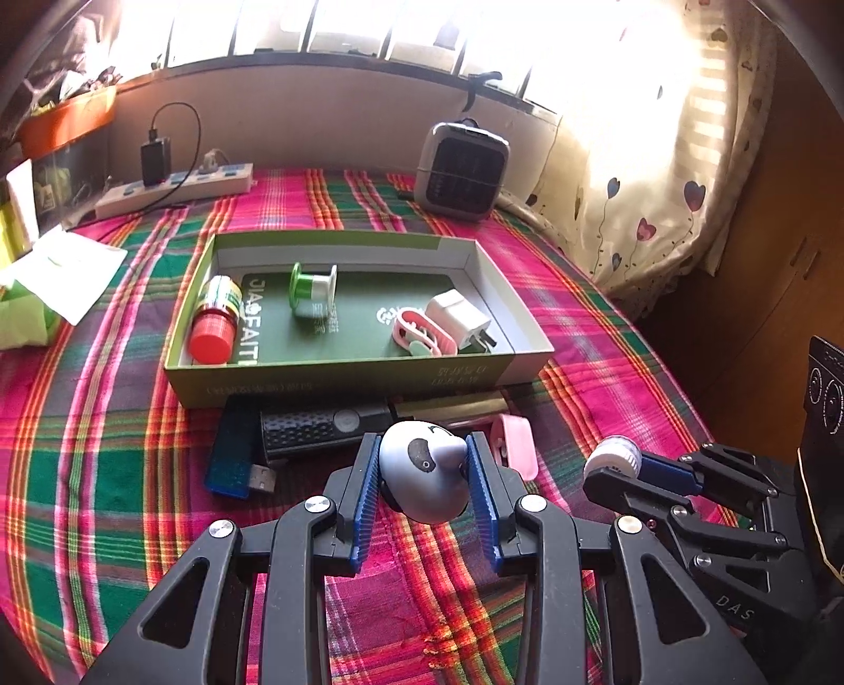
Is the white plug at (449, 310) too wide to fit between the fingers when they open to 9 centimetres?
A) Yes
B) No
Answer: B
Does the white panda-faced toy need to move down or up in the image so that it reaches the pink clip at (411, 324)?
A) down
B) up
Answer: B
Relative to the photo, should the white panda-faced toy be pushed down or up so it arrives at the green box at (449, 262)?
A) down
B) up
Answer: B
With respect to the camera, is the pink clip moved farther or closer when it's brought to the white panda-faced toy?
A) farther
B) closer
Answer: B
Okay, so there's the white plug. Is the white panda-faced toy farther from the camera than that, or closer?
A) closer
B) farther
Answer: A
